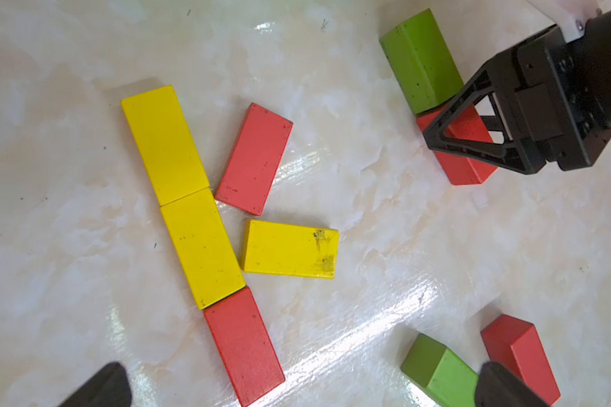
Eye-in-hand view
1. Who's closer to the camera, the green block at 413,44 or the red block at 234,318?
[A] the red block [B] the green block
[A]
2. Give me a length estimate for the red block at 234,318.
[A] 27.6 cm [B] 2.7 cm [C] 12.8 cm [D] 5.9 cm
[D]
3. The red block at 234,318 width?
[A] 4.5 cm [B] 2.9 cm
[B]
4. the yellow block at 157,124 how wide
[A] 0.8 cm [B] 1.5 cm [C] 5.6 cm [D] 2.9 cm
[D]
